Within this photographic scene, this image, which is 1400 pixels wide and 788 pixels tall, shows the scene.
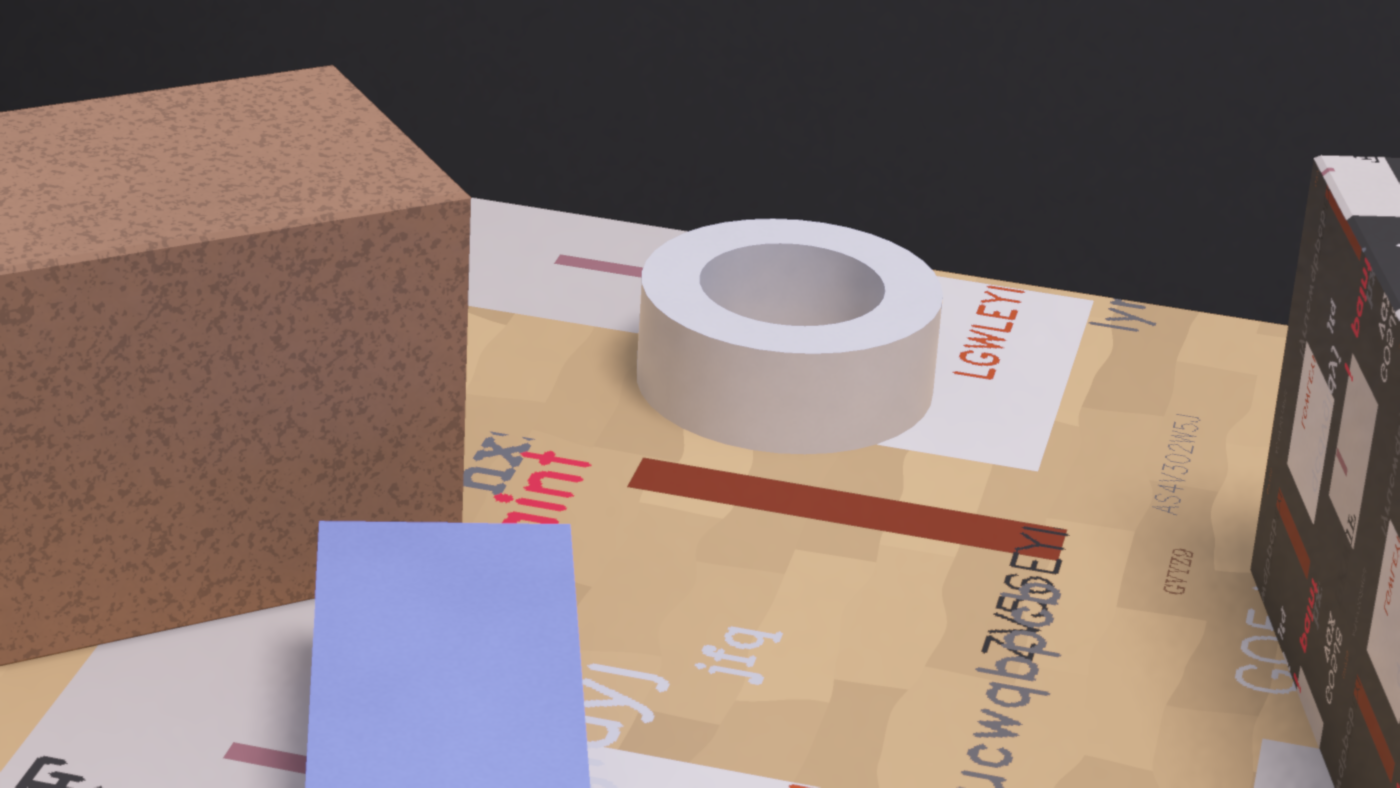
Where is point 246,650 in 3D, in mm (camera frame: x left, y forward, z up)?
(67, 503, -38)

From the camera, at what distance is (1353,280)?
1.581 feet

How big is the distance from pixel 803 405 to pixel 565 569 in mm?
89

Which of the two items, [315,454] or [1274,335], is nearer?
[315,454]

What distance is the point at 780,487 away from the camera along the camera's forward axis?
21.88 inches

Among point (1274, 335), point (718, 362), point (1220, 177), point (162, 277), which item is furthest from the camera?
point (1220, 177)

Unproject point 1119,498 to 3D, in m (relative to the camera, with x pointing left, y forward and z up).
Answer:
(-0.069, 0.559, -0.017)

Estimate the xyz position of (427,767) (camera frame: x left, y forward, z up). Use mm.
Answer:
(35, 438, -48)

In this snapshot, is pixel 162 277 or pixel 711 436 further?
pixel 711 436

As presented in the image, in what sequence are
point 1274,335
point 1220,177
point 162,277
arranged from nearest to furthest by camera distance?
point 162,277
point 1274,335
point 1220,177

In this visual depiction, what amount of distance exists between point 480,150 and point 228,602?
1.278ft

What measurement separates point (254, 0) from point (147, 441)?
410 millimetres

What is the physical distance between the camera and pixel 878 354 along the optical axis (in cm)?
56.2

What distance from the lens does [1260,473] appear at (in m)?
0.569

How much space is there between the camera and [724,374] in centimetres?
56.2

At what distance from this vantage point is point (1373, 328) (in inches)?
18.55

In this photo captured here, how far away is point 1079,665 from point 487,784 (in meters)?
0.115

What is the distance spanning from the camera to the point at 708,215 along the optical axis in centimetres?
87.9

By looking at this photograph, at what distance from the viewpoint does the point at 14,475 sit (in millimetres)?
481

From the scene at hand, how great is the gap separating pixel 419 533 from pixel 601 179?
15.71 inches

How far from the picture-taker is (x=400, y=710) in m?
0.449

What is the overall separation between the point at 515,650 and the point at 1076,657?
9.7 centimetres
